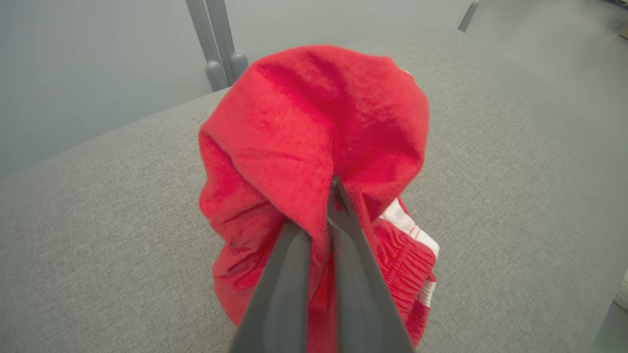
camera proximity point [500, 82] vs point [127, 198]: Point [127, 198]
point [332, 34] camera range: 70.9cm
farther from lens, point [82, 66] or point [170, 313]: Point [82, 66]
